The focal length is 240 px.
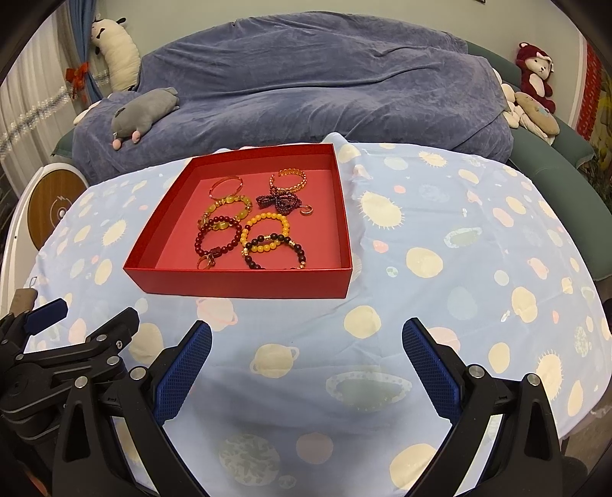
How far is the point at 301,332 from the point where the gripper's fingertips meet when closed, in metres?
0.088

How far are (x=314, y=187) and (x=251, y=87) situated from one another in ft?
3.454

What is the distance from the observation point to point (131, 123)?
73.7cm

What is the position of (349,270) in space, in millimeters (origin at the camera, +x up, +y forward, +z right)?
(-11, 193, 34)

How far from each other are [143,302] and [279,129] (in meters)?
0.774

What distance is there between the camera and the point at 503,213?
0.997 feet

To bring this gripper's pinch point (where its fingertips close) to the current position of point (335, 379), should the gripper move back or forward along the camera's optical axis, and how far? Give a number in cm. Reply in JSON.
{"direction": "forward", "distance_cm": 5.3}

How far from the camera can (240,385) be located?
7.09 inches

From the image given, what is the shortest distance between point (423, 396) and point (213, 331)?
0.672ft

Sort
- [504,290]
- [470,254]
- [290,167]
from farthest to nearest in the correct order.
[290,167] > [470,254] > [504,290]

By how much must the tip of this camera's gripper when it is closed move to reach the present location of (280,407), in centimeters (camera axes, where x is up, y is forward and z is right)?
(-8.8, 3.9, -2.3)

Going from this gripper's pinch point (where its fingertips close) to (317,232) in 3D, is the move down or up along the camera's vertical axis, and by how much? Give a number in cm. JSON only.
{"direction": "up", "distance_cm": 6.6}

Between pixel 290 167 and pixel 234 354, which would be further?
pixel 290 167

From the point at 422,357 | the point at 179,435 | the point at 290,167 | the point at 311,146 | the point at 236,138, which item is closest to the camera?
the point at 422,357

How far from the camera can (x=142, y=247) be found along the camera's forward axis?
23.8cm

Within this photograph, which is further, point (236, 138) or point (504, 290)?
point (236, 138)

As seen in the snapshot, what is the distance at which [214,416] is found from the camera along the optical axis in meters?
0.161

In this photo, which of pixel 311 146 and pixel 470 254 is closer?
pixel 470 254

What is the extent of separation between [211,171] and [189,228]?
0.420ft

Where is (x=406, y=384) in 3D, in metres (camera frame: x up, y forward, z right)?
(-0.111, 0.172, 0.086)

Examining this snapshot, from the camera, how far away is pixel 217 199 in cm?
34.0

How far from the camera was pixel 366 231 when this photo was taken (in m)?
0.274

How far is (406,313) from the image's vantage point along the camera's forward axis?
0.704ft

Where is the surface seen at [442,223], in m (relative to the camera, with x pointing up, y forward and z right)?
(0.048, 0.292, 0.189)

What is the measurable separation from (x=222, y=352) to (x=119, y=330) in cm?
11.0

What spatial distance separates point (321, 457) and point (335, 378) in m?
0.073

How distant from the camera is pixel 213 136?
79.2 centimetres
